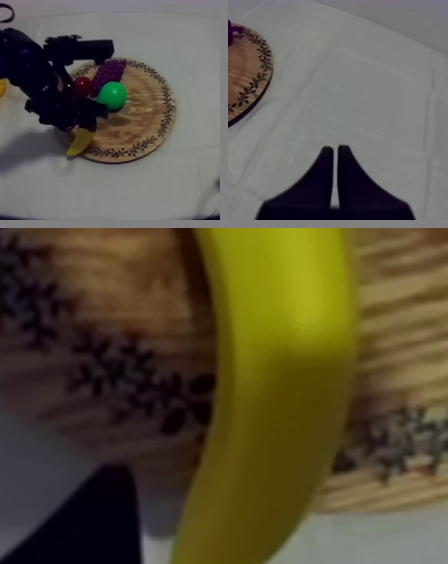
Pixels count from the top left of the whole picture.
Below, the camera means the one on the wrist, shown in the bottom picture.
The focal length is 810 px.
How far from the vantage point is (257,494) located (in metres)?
0.187

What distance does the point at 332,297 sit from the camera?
17.5 centimetres

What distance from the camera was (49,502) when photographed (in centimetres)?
22.8

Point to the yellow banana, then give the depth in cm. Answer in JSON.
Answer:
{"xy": [259, 275], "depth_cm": 17.2}

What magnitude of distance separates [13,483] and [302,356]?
9.8 cm

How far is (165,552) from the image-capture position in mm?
236

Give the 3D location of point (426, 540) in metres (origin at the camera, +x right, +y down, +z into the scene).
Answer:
(0.063, 0.046, 0.246)

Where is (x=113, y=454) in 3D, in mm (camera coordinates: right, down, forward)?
(-29, 16, 213)

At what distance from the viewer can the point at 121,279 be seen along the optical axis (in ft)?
0.668

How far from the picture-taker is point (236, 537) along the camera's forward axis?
19.2 centimetres

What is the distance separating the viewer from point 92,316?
8.04 inches

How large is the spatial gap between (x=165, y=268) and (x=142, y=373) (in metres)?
0.028

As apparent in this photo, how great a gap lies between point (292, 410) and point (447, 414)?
63 millimetres

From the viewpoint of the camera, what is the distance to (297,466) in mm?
184
